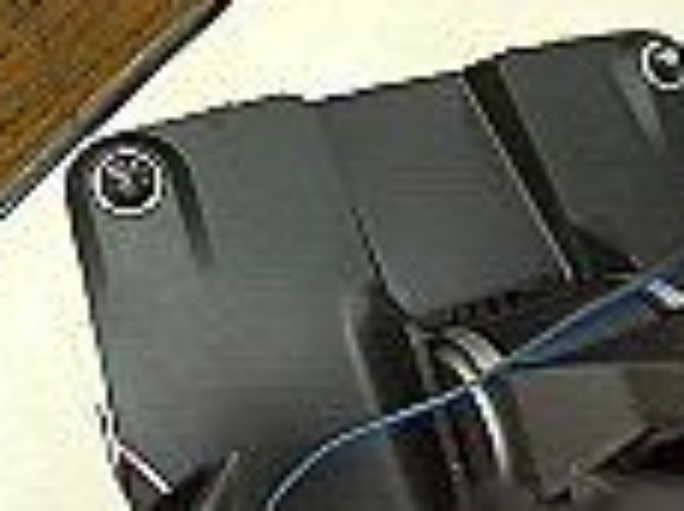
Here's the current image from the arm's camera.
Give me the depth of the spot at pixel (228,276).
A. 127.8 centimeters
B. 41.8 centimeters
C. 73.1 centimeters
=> B.
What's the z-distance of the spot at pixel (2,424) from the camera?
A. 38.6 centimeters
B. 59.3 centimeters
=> B.
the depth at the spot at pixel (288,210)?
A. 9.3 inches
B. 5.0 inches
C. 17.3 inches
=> C.
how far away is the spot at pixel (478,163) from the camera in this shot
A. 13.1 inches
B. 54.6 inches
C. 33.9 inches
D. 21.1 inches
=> D.
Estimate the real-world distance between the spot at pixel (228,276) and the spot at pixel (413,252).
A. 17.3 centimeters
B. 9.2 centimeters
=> A.
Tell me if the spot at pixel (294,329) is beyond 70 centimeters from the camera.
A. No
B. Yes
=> A.
